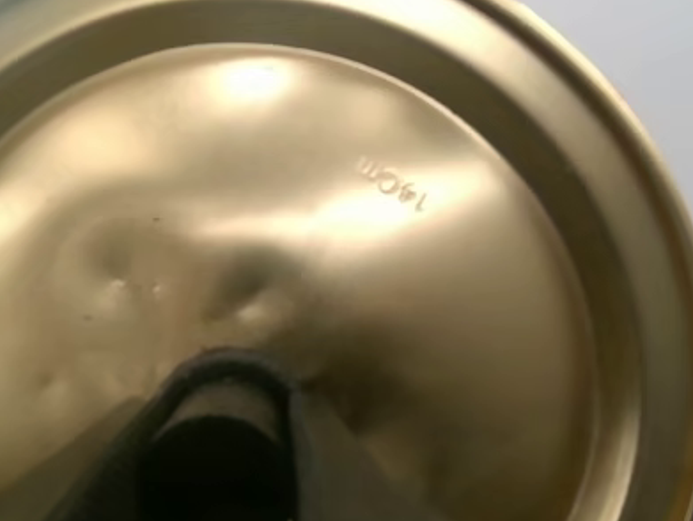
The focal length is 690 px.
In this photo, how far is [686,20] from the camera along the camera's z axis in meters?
0.409

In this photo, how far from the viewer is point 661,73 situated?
1.346ft

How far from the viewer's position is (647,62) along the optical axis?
16.12 inches

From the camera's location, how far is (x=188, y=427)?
0.103 m
